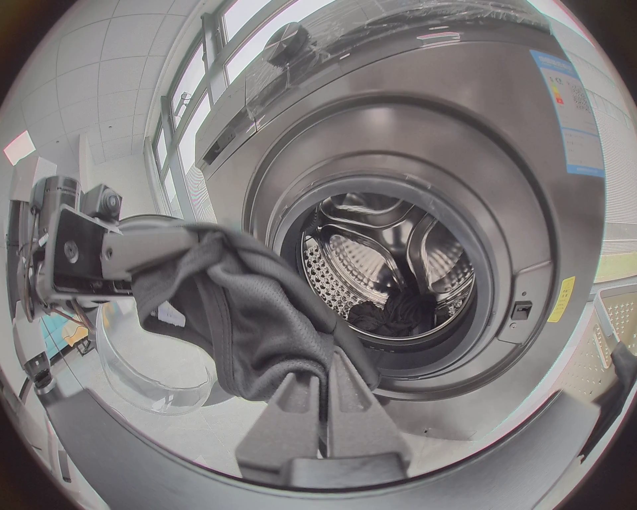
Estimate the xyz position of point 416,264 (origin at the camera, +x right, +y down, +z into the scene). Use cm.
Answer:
(26.0, 2.7, 42.1)

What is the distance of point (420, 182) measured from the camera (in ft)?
0.419

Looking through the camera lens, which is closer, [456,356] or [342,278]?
[456,356]

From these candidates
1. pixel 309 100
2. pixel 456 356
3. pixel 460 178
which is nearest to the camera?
pixel 460 178

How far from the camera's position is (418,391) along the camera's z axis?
220 millimetres

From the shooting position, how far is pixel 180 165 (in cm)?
178.9

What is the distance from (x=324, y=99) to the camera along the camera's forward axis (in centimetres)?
13.0

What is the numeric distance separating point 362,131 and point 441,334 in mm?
308

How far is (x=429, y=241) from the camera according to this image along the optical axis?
1.279 feet

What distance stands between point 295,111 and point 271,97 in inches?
1.59

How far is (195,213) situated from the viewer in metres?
1.957

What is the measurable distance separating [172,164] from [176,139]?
13.82 inches

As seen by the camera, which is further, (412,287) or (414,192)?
(412,287)

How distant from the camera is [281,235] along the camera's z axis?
245 millimetres

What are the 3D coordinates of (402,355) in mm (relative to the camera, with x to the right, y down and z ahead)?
(148, 180, 260)

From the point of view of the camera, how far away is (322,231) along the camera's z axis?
0.572 metres

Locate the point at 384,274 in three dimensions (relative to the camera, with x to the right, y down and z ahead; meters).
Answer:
(0.197, 0.060, 0.501)

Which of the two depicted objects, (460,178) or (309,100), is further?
(309,100)

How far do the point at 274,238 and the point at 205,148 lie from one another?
0.221 metres

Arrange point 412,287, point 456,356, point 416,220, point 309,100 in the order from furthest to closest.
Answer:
point 412,287 → point 416,220 → point 456,356 → point 309,100

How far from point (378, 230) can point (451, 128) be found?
0.359m

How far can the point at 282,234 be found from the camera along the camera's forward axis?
0.796ft

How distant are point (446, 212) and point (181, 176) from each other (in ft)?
9.278
